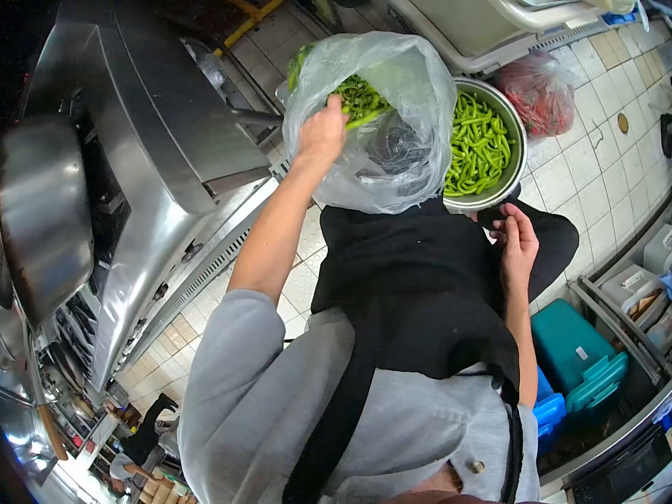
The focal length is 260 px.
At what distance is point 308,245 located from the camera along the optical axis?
1.126 metres

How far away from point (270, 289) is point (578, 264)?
1453mm

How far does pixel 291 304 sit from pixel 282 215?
95.6cm

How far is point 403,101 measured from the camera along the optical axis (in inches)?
14.71

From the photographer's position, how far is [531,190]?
0.835 m

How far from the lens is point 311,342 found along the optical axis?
0.836 ft

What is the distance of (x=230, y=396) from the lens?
0.182 m

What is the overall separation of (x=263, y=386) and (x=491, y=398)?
0.226m

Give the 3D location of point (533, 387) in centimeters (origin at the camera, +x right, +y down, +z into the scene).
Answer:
(32.6, 23.3, 29.4)

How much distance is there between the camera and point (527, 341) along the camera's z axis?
0.330m

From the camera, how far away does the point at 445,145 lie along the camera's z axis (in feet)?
1.143

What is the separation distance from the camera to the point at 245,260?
34.2cm

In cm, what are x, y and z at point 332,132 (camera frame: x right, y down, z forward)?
(-1.0, -19.5, 39.1)

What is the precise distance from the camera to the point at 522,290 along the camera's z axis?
342 mm

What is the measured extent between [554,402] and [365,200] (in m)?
0.950

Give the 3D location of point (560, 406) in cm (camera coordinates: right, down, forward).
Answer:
(77.9, 56.0, 52.3)

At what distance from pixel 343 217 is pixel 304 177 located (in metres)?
0.119

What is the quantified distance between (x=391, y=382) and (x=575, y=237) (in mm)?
560
